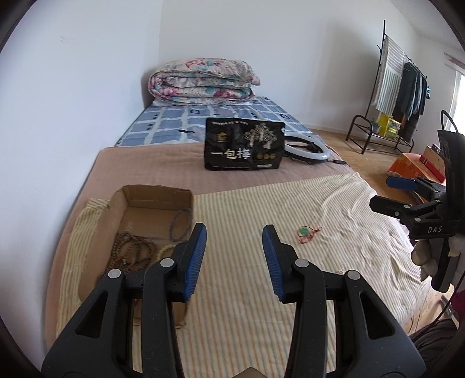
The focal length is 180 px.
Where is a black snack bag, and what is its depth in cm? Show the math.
Location: (236, 143)
Edges: (204, 143), (284, 145)
Size in pixels = √((284 − 204)² + (145 − 143)²) = 80 px
Real size ≈ 23.5 cm
Depth = focal length × real size / size in pixels = 180 × 23.5 / 80 = 52.9 cm
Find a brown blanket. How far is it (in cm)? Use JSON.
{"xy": [176, 166], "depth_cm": 52.0}
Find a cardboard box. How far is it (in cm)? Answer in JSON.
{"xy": [142, 210], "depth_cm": 35.7}
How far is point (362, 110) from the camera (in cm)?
183.1
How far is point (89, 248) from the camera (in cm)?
20.9
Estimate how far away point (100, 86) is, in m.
0.442
